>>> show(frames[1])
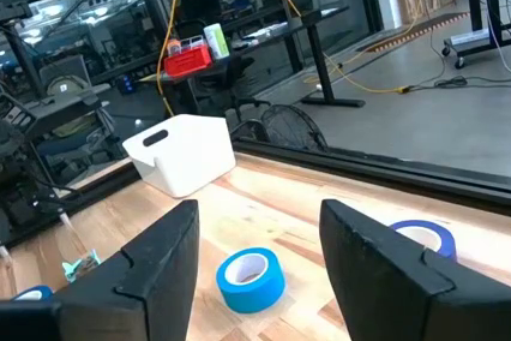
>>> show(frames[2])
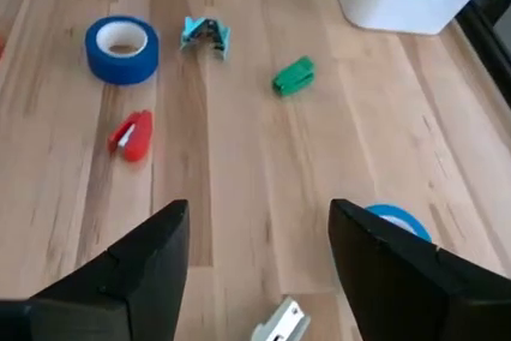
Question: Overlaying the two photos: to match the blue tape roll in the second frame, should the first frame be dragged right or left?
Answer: left

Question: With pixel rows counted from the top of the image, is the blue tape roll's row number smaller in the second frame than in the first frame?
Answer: yes

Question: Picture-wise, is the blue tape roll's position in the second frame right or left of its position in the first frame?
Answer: left

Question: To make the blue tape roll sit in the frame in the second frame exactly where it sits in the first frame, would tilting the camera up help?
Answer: yes

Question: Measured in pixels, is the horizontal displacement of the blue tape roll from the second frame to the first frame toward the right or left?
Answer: right

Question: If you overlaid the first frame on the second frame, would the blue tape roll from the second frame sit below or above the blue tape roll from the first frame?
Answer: above

